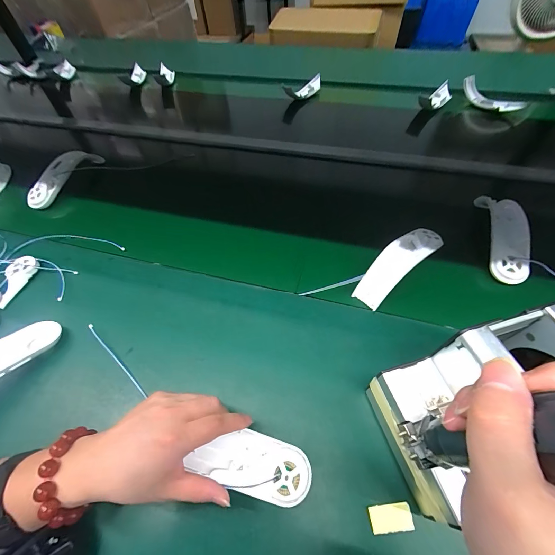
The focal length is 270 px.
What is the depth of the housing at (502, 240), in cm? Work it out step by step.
Edge pixels: (490, 197), (511, 285)
Physical span ≈ 15.8 cm
Span in pixels = √((511 - 490)² + (285 - 197)²) = 90 px
Distance = focal length · physical span / span in pixels = 270 · 15.8 / 90 = 47.4 cm
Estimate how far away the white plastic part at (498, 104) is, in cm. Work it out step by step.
Edge pixels: (464, 78), (523, 109)
Physical span ≈ 18.9 cm
Span in pixels = √((523 - 464)² + (109 - 78)²) = 67 px
Distance = focal length · physical span / span in pixels = 270 · 18.9 / 67 = 76.2 cm
